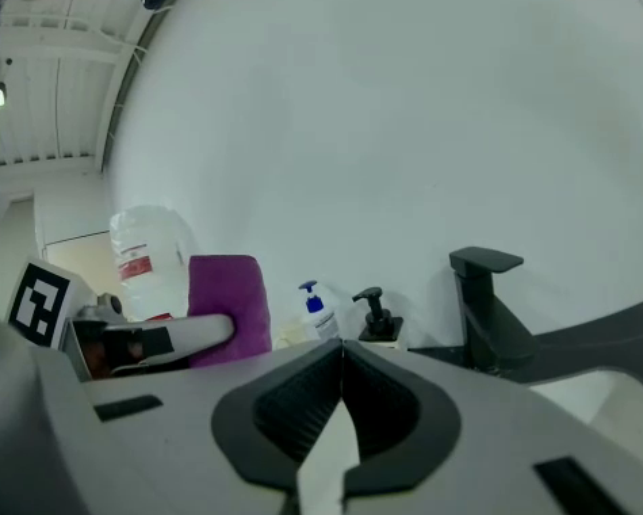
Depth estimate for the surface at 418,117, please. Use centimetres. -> 25.5 centimetres
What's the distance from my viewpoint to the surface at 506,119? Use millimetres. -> 188 millimetres
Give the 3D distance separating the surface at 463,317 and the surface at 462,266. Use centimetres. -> 8.5 centimetres
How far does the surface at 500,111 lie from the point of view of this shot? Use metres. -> 0.189 metres
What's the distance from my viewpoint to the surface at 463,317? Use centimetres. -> 25.1 centimetres
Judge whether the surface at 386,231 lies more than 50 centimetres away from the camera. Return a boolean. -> False
